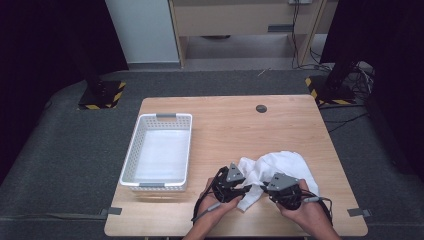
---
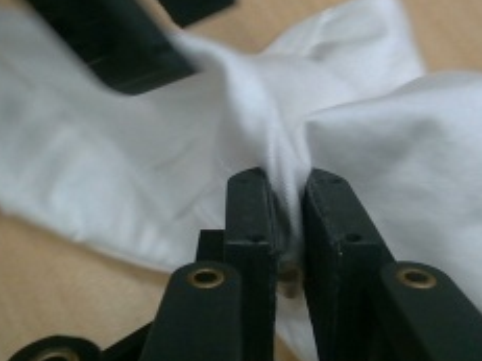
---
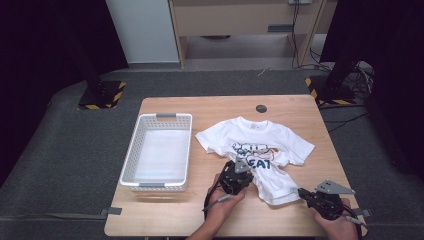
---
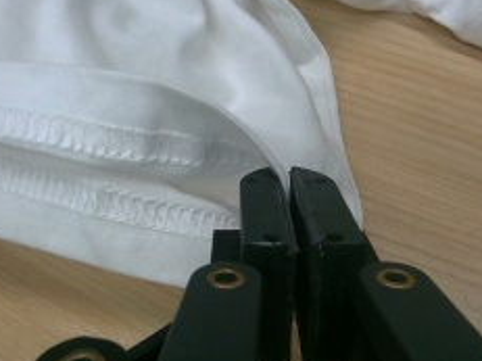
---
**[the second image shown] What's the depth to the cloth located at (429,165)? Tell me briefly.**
10.0 cm, roughly.

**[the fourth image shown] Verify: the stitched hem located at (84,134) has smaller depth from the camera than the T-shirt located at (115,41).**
Yes

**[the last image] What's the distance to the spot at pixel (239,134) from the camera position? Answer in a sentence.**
That's 10.7 cm.

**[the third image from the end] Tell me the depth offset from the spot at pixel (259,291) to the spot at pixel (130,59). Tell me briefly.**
2.9 cm farther.

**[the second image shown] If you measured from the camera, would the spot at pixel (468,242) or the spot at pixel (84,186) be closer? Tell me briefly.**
Looks like the spot at pixel (468,242).

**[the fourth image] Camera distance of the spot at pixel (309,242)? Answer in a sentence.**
The camera is 7.7 cm from the spot at pixel (309,242).

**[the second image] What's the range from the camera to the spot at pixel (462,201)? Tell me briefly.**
Somewhere near 10.0 cm.

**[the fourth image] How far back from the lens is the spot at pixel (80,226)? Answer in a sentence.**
I'd say 9.7 cm.

